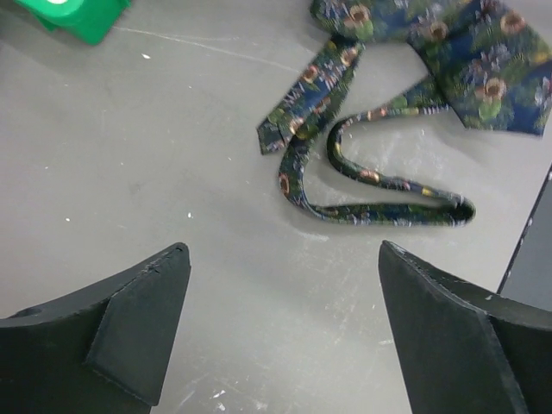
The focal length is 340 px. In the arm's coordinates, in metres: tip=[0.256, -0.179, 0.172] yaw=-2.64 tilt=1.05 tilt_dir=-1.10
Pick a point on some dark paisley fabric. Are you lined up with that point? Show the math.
Dark paisley fabric: at (487, 62)
Going straight down, the gripper lands at: (277, 259)
Offset right in the picture ~ 0.183 m
Offset up in the picture ~ 0.167 m
Picture right, in the arm's axes = (cos(yaw), sin(yaw)) = (cos(-2.64), sin(-2.64)) = (-0.877, -0.481)
Picture up, in the arm's axes = (-sin(yaw), cos(yaw)) = (0.481, -0.877)
Move = offset right * picture right + offset up * picture up = 0.183 * (-0.877, -0.481) + 0.167 * (0.481, -0.877) = (-0.080, -0.234) m
Goal = tip + move = (0.256, -0.179) + (-0.080, -0.234) = (0.176, -0.413) m
Distance to move = sqrt((-0.080)**2 + (-0.234)**2) = 0.247 m
Lined up (within 0.02 m)? 0.247 >= 0.02, so no
